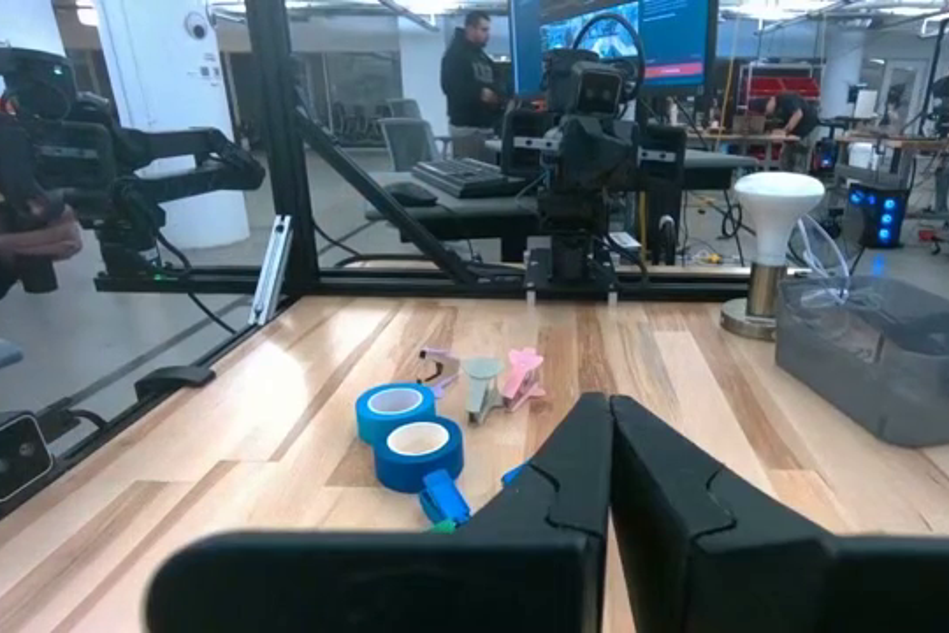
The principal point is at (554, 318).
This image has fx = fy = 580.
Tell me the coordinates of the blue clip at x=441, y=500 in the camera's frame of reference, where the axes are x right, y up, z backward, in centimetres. [-6.8, -11.1, -34.9]
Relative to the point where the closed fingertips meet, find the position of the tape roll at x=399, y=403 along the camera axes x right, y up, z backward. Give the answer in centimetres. [-13.6, -5.2, -35.9]
